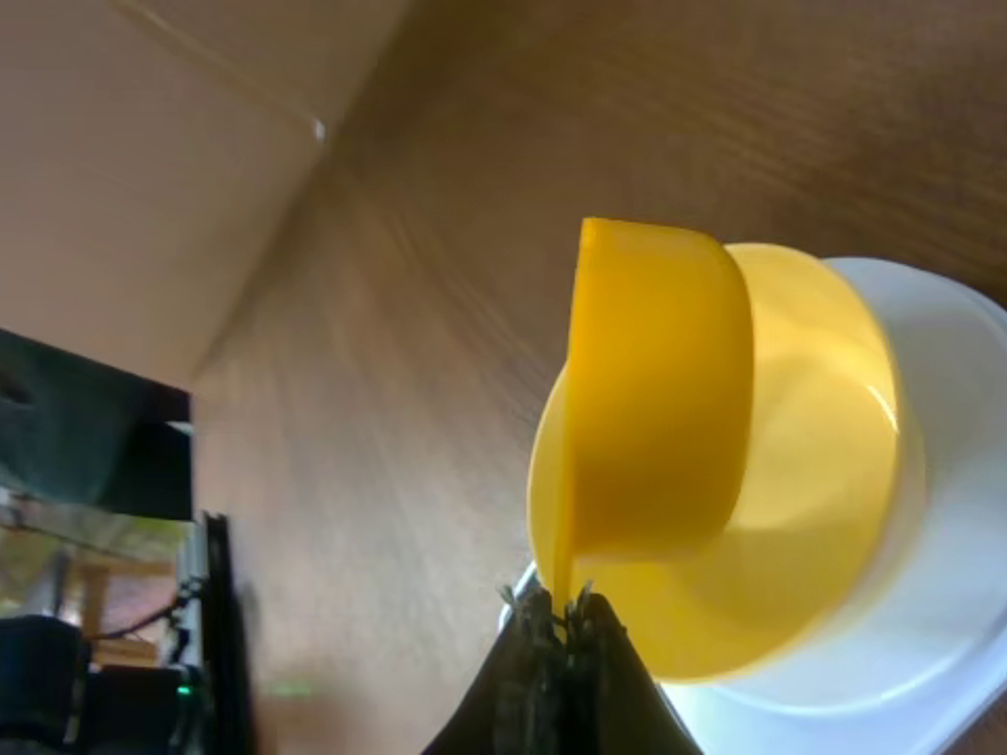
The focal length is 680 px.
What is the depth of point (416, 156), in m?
0.63
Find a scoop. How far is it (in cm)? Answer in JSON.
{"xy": [659, 317], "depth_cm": 10.8}
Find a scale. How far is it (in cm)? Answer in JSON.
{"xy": [880, 691], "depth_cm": 17.3}
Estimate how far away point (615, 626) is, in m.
0.08
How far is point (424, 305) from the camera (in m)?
0.51
